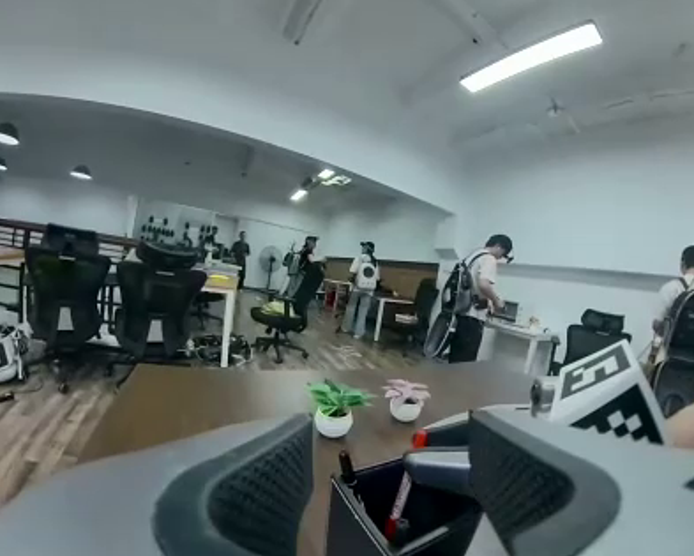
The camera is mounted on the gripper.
Now determine: the spot at pixel (574, 154) or the spot at pixel (392, 353), which is farther from the camera? -> spot at pixel (392, 353)
Which is farther away in this picture, the spot at pixel (249, 202) or the spot at pixel (308, 355)? -> spot at pixel (249, 202)
Estimate the camera's range to the spot at pixel (149, 352). I need it in meters. Just the number. -> 1.56
